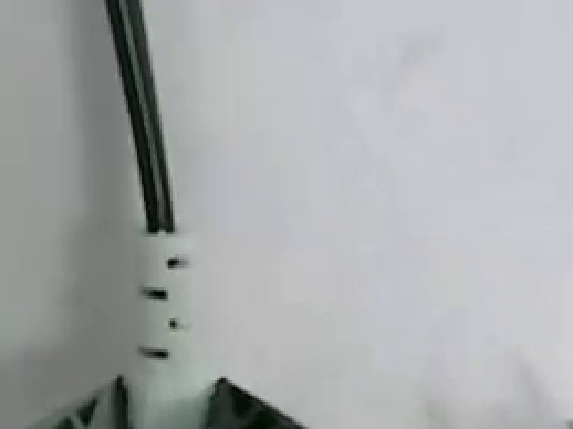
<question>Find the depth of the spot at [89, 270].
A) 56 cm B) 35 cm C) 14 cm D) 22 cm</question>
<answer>C) 14 cm</answer>
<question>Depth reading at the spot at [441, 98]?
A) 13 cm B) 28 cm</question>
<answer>A) 13 cm</answer>
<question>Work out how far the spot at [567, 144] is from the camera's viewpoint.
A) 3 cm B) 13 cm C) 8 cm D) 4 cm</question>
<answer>B) 13 cm</answer>
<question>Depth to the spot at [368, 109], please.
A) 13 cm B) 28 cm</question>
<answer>A) 13 cm</answer>
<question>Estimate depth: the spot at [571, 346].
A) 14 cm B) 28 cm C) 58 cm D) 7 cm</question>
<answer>A) 14 cm</answer>
